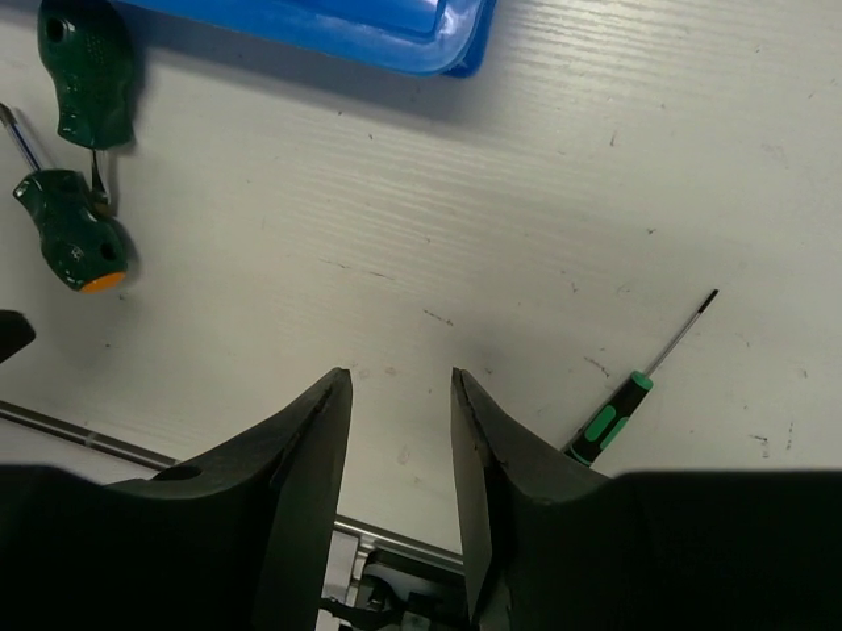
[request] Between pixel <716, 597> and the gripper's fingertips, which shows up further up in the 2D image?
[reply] the gripper's fingertips
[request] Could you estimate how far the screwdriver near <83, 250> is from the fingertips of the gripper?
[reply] about 19.2 cm
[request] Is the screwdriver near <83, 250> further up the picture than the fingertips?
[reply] yes
